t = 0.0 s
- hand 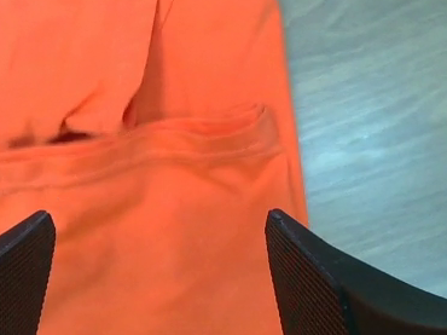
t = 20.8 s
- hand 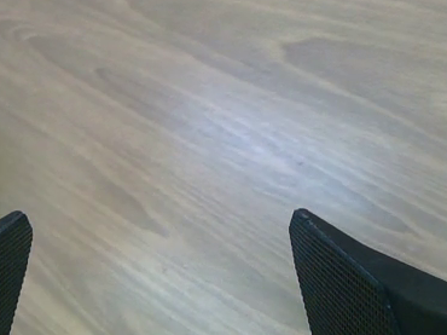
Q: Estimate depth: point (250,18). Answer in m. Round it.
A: 0.33
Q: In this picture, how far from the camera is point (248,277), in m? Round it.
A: 0.30
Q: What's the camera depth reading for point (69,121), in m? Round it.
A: 0.39
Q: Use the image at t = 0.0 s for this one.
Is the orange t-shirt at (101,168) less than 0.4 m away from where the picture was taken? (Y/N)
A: Y
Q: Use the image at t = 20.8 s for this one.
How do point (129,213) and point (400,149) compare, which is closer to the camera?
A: point (400,149)
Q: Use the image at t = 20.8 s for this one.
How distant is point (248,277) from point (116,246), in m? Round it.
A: 0.11
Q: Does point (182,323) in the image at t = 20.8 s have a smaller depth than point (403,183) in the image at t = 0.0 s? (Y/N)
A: N
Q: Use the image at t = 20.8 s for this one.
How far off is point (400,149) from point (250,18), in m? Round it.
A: 0.13
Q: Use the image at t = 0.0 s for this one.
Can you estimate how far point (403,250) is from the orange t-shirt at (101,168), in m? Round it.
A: 0.16
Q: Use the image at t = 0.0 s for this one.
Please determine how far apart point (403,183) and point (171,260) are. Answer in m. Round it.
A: 0.13
